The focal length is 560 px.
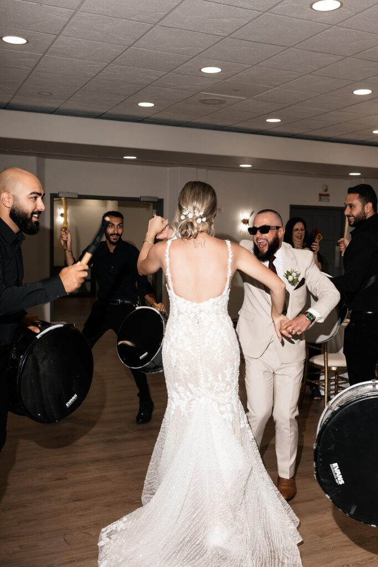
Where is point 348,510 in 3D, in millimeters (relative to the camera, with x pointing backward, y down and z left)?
(-2432, 978, -689)

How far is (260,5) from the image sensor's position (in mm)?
4082

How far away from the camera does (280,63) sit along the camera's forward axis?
17.6 feet

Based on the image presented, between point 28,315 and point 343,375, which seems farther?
point 343,375

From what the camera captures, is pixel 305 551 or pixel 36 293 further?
pixel 305 551

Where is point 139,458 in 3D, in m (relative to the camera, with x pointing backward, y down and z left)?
(-4.33, 1.34, 0.38)

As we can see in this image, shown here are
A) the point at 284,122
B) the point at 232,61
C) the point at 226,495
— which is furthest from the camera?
the point at 284,122

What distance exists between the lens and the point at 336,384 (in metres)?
5.82

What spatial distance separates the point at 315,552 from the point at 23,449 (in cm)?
250

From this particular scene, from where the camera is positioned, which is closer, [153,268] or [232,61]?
[153,268]

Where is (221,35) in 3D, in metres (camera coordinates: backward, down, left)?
(-4.67, -2.05, -0.27)

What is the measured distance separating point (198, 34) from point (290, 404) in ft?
10.2

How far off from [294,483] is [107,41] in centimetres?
383

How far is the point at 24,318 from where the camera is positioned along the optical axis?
3.07 meters

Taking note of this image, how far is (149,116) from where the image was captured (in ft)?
25.6

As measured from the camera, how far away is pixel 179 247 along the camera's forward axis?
2.84 meters

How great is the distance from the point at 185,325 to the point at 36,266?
7.42 m

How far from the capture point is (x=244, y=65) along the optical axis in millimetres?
5441

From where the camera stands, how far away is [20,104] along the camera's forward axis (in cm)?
722

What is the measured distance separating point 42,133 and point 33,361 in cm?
540

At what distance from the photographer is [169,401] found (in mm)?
3000

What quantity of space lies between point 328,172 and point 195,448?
8.65 metres

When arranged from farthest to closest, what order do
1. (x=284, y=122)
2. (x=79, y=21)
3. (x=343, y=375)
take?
(x=284, y=122)
(x=343, y=375)
(x=79, y=21)
